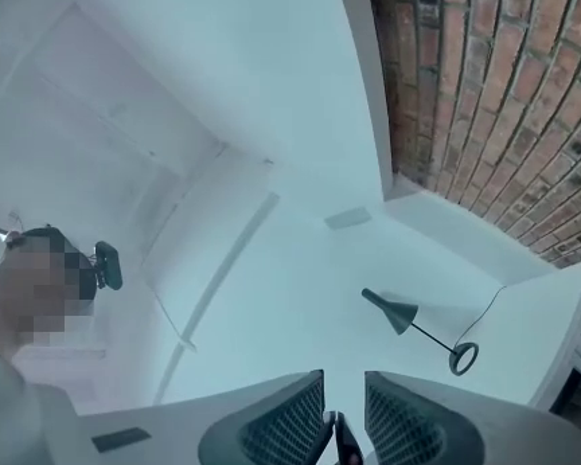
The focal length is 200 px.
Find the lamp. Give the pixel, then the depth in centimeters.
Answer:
[398,313], 59.1 centimeters

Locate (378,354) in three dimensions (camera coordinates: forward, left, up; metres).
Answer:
(0.713, -0.364, -0.523)

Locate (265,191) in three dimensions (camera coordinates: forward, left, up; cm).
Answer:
(132.1, 15.9, 25.9)

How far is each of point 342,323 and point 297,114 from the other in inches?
34.58

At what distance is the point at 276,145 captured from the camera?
1111mm

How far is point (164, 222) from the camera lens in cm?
182.6

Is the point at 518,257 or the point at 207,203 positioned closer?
the point at 518,257

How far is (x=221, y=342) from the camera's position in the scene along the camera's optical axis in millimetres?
1146

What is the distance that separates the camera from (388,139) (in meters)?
0.597

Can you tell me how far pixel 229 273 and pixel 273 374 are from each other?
0.672 metres

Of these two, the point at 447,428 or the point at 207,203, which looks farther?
the point at 207,203

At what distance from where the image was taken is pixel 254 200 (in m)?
1.338

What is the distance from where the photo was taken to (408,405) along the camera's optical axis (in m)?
0.051

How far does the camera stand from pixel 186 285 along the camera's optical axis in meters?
1.387

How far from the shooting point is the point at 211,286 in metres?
1.283

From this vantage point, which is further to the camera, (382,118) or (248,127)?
(248,127)

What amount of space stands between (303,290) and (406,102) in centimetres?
89.8

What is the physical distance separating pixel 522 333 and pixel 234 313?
1.312m
